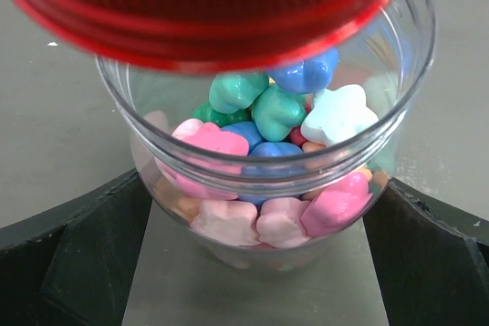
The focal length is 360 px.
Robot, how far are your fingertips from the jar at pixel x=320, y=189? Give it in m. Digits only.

0.047

